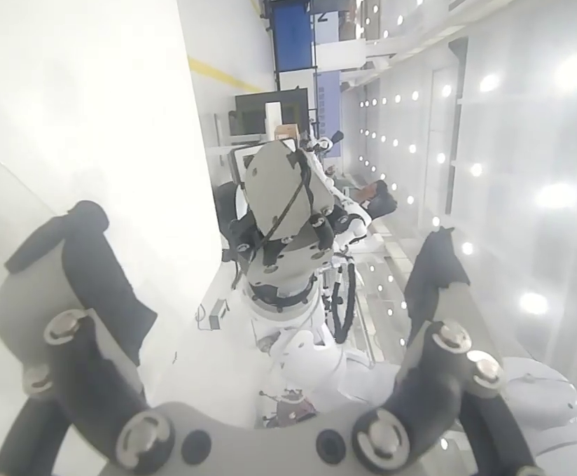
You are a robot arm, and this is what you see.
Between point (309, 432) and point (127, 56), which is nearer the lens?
point (309, 432)

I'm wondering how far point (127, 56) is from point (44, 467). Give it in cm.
46.9

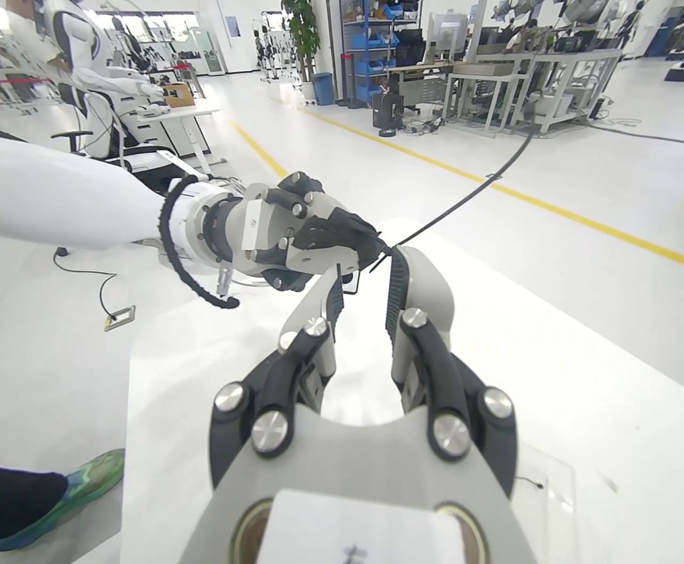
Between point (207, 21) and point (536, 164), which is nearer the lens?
point (536, 164)

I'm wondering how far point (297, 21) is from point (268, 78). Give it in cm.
158.2

